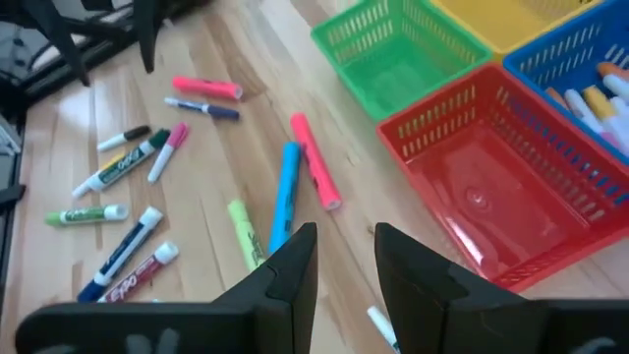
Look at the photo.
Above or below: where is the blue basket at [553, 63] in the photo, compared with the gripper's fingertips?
In the photo, the blue basket at [553, 63] is above the gripper's fingertips.
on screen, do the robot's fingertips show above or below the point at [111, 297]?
In the 2D image, the robot's fingertips are above the point at [111, 297].
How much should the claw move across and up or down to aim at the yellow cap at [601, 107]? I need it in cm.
Shift 22.3 centimetres to the right and 1.9 centimetres up.
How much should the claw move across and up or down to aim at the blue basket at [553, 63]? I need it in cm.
Shift 19.7 centimetres to the right and 5.3 centimetres up.
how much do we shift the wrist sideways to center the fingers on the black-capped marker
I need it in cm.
Estimate: 25.1 centimetres to the left.
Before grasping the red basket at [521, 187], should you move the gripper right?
Yes.
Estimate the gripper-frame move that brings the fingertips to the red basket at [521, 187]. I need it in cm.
The fingertips will meet the red basket at [521, 187] after a gripper-frame move of 15.9 centimetres to the right, 4.3 centimetres down and 14.7 centimetres forward.
